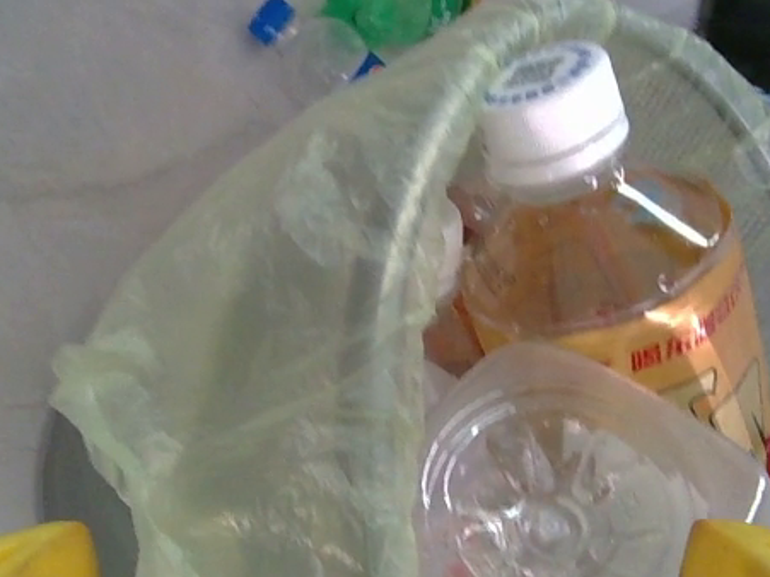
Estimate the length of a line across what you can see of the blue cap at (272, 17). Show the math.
True size ~ 3.2 cm
Edge pixels: (256, 39), (286, 0)
Size in the image = sqrt((286 - 256)**2 + (39 - 0)**2) = 49 px
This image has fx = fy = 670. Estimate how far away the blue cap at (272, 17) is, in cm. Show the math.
Distance = focal length * true size / size in the image = 670 * 3.2 / 49 = 43.8 cm
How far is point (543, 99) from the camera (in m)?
0.13
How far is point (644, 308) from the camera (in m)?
0.14
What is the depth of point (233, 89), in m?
0.44
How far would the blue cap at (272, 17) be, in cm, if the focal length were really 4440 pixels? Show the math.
Distance = focal length * true size / size in the image = 4440 * 3.2 / 49 = 290.0 cm
